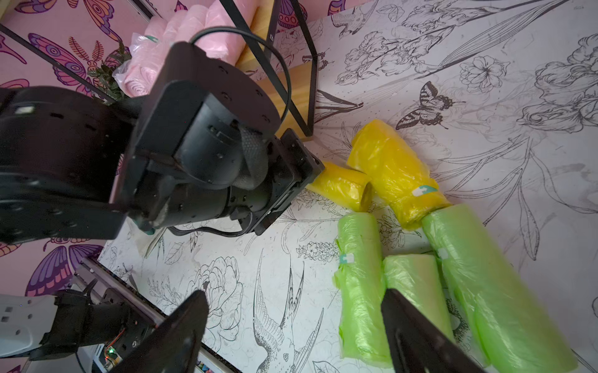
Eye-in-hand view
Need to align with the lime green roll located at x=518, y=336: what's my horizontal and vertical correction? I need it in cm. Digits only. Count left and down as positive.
[-18.0, 9.1]

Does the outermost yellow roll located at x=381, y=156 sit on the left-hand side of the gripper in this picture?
No.

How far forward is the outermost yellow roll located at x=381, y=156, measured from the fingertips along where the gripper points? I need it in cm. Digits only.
19.3

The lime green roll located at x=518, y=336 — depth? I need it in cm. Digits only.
17.0

